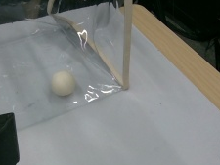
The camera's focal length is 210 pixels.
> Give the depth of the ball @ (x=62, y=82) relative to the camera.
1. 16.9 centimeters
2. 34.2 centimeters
2. 34.2 centimeters
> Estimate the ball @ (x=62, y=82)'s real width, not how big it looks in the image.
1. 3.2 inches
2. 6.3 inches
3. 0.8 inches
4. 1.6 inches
4. 1.6 inches
